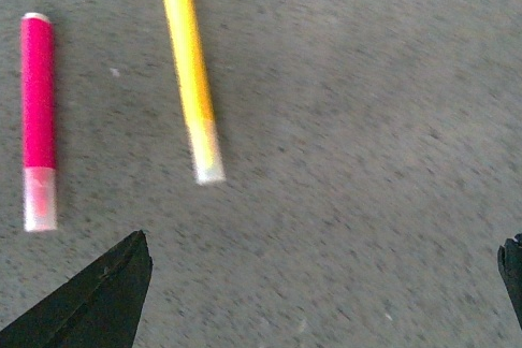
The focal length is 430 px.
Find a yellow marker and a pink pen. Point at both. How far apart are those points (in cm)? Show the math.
Yellow marker: at (180, 13), depth ≈ 26.2 cm
Pink pen: at (35, 27), depth ≈ 25.8 cm
Gap across the image ≈ 8.8 cm
Depth gap = 26.2 − 25.8 = 0.4 cm
Straight-line distance = √(gap across the image² + depth gap²) = √(8.8² + 0.4²) = 8.8 cm
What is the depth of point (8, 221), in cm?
24.3
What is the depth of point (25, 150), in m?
0.243
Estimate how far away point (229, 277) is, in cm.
23.7
